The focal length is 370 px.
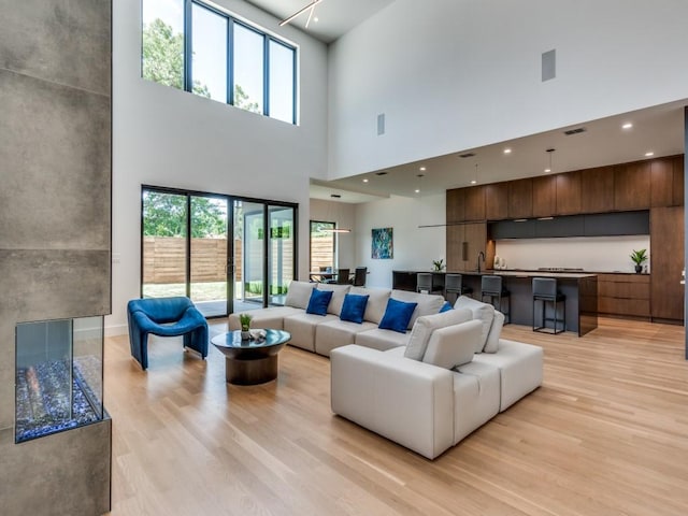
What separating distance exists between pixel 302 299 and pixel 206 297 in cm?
235

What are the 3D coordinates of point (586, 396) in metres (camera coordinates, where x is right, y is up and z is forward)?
(2.30, -1.31, 3.49)

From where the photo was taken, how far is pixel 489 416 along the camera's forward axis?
2.94 meters

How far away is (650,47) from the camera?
446 cm

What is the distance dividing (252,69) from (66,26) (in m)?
6.87

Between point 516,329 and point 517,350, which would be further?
point 516,329

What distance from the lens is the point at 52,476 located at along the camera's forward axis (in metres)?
1.71

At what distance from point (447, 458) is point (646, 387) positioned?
2699 millimetres

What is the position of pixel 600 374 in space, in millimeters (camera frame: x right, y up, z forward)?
(2867, -1304, 4109)

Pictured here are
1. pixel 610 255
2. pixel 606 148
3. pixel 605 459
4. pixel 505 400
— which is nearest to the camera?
pixel 605 459

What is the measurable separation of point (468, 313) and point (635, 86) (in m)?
3.89

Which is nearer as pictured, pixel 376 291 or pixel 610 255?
pixel 376 291

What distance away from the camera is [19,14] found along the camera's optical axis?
1619mm

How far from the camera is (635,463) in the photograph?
2.38 metres

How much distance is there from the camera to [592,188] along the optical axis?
767 centimetres

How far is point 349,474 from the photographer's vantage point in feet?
7.36

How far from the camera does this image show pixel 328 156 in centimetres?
914

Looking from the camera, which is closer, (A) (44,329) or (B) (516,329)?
(A) (44,329)

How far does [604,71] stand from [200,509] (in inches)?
248

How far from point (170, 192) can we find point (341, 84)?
4738mm

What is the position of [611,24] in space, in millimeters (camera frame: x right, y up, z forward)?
(3447, 3017, 4742)

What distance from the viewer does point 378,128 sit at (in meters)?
7.77

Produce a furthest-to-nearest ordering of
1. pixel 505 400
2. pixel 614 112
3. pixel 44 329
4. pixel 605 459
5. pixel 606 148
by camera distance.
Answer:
pixel 606 148 → pixel 614 112 → pixel 505 400 → pixel 605 459 → pixel 44 329
